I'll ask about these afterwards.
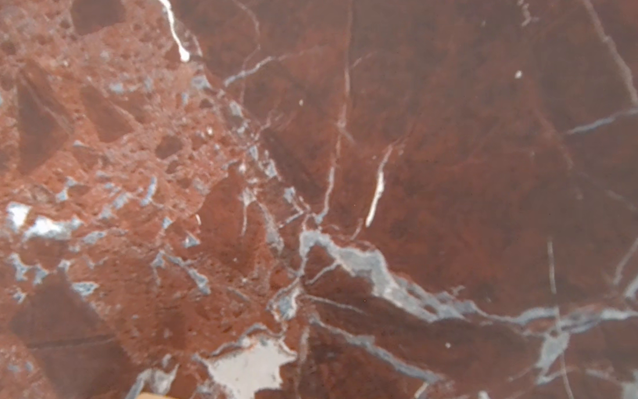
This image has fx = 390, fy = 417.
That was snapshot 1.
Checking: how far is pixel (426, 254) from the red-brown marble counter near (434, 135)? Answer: Approximately 29 mm
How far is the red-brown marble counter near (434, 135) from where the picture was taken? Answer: Approximately 111 mm
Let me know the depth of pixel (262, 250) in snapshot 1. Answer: Approximately 100 mm
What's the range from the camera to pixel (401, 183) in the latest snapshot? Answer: Approximately 108 mm
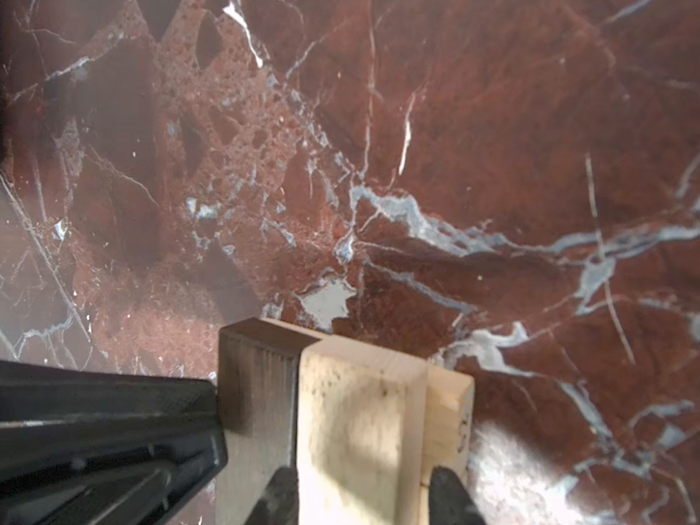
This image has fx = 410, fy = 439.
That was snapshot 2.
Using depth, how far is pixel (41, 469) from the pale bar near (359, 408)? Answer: Approximately 66 mm
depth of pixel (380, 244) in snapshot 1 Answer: Approximately 104 mm
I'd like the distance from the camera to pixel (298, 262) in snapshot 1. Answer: Approximately 100 mm
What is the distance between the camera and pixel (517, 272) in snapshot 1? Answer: Approximately 109 mm
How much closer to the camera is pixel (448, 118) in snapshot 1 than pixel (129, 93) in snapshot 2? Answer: 68 mm
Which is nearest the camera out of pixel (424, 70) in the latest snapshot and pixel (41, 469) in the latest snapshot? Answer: Pixel (41, 469) in the latest snapshot
